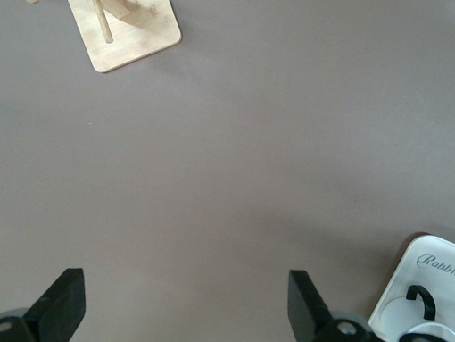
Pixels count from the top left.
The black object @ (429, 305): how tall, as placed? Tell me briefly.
As it sits, the black object @ (429, 305) is 0.080 m tall.
